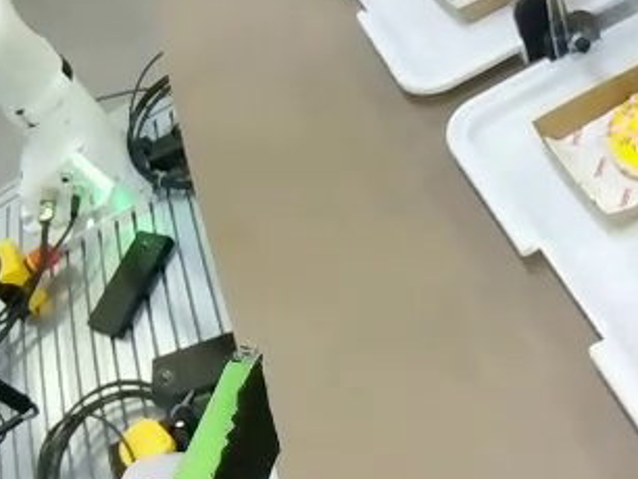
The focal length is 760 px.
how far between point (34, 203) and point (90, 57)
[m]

2.010

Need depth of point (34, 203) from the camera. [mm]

1059

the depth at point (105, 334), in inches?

37.0

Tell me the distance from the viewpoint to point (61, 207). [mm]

1054

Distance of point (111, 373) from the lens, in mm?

910

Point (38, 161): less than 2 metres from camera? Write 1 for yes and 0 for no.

1

